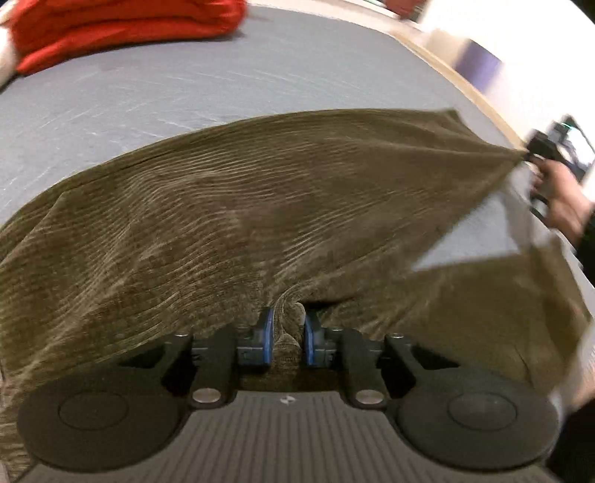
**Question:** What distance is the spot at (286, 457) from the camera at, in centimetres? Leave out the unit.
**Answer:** 4.2

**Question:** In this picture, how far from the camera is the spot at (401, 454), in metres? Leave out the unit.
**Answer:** 0.040

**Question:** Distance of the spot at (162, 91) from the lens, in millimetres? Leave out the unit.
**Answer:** 354

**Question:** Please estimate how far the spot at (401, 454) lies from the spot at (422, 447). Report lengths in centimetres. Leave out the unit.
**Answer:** 0.5

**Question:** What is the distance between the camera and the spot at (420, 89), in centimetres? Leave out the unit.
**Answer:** 60.7

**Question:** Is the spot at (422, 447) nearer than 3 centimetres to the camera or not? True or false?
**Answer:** false

